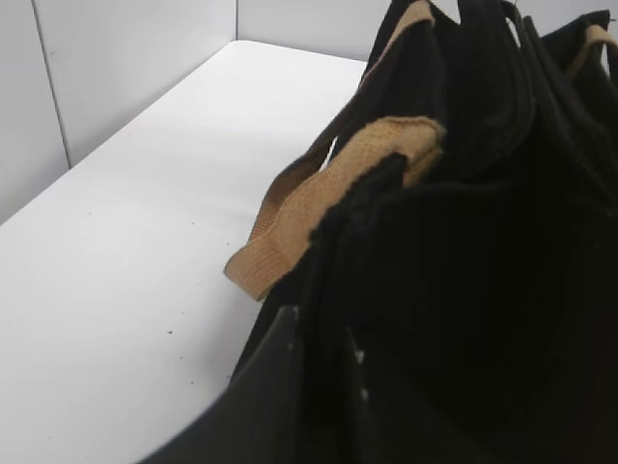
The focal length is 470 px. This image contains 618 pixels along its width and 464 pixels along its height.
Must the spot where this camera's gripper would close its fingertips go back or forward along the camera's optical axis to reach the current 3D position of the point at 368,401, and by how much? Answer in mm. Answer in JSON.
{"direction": "back", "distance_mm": 43}

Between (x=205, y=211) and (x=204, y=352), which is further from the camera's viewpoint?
(x=205, y=211)

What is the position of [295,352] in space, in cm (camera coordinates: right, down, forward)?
(-0.3, 2.7, 9.3)

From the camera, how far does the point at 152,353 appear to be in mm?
250

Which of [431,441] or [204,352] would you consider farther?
[204,352]

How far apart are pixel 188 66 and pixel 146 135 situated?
0.17m

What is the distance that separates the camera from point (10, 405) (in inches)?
8.49

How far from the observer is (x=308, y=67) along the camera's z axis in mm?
660

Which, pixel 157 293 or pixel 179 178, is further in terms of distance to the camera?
pixel 179 178

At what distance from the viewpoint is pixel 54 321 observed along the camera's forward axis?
0.847ft

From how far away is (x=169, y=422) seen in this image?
0.22 metres

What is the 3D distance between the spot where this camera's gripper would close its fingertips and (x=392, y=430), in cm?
5.2

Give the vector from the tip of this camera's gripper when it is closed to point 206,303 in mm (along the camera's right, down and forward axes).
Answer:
(-63, 20, 162)

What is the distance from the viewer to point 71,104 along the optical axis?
1.272ft

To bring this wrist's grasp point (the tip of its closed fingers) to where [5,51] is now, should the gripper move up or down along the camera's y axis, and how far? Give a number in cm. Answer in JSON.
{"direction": "up", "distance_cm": 14.0}

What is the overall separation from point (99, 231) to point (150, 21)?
9.97 inches

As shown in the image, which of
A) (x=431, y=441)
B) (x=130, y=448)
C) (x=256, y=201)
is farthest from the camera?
(x=256, y=201)

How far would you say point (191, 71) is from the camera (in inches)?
23.13

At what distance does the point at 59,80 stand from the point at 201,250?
0.597 ft

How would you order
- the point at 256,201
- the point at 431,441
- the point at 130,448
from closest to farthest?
the point at 431,441 < the point at 130,448 < the point at 256,201

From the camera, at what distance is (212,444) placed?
0.06m

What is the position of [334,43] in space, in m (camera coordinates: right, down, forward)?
(0.037, -0.253, 0.700)

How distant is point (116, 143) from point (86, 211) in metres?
0.11

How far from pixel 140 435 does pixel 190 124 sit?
326 millimetres

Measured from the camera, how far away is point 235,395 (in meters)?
0.08

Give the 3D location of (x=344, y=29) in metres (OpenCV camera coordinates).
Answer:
(0.050, -0.268, 0.686)

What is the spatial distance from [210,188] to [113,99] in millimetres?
145
